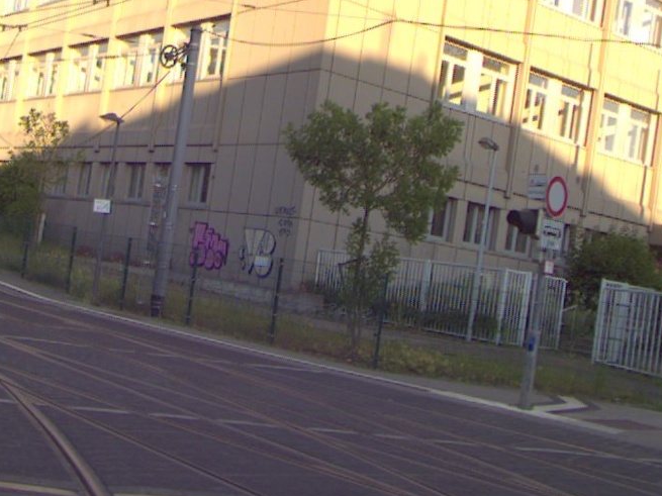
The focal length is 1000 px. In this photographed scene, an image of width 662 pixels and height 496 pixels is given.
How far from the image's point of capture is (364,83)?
33451 millimetres

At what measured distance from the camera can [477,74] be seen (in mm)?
37642

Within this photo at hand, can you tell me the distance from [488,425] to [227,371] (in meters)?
3.88

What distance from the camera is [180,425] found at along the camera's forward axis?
924 cm

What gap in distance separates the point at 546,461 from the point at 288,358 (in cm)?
892

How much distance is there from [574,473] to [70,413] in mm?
5150

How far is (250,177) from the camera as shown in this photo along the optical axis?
3424 centimetres

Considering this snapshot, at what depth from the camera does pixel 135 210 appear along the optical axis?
3940 cm

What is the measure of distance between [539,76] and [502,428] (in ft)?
92.4

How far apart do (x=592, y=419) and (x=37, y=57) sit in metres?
38.4

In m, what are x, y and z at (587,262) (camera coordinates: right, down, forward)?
(8.51, 0.46, 36.29)

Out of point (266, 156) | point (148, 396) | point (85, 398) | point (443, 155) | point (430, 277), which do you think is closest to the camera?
point (85, 398)

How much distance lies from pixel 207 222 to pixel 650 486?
86.0 feet

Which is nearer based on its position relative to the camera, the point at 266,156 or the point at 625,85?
the point at 266,156

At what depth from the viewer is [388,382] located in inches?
686

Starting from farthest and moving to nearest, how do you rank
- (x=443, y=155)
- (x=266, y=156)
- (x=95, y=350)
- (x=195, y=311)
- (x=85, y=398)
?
(x=266, y=156) > (x=195, y=311) > (x=443, y=155) > (x=95, y=350) > (x=85, y=398)

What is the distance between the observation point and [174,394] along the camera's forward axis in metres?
11.3

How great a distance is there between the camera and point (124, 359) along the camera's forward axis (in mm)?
14337

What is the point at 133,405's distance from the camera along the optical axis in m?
10.1

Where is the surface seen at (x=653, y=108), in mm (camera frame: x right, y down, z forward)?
(13024, -5577, 44541)

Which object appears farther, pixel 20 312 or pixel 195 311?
pixel 195 311

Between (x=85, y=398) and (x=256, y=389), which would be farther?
(x=256, y=389)

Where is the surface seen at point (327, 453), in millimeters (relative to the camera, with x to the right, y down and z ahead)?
(-50, 1797, 9249)
